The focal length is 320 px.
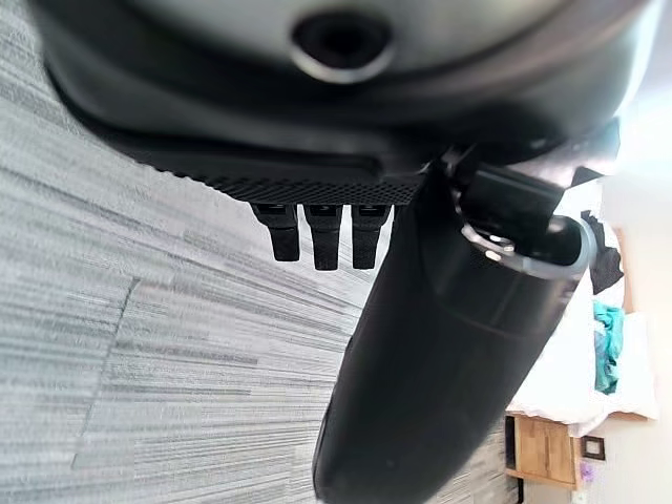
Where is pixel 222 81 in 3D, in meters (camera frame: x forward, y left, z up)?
(0.047, 0.019, 0.027)

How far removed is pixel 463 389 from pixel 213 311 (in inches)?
27.86

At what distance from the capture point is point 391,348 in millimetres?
64

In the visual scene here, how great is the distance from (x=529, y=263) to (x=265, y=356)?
31.27 inches

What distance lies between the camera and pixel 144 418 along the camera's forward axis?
23.41 inches

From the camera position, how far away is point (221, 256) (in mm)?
700

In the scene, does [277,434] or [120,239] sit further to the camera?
[277,434]

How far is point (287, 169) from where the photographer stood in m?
0.064

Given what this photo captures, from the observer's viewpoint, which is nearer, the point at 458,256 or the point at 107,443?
the point at 458,256

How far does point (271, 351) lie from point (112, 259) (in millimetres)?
389

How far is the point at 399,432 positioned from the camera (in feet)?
0.226

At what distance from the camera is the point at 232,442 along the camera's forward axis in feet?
2.351

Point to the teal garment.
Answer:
[608,348]

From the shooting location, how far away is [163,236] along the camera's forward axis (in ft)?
2.023

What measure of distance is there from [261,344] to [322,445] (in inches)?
28.83

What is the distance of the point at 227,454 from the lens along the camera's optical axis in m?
0.708

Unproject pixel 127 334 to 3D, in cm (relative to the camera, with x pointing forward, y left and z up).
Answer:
(57.8, 40.7, -12.7)

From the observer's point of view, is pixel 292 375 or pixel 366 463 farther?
pixel 292 375
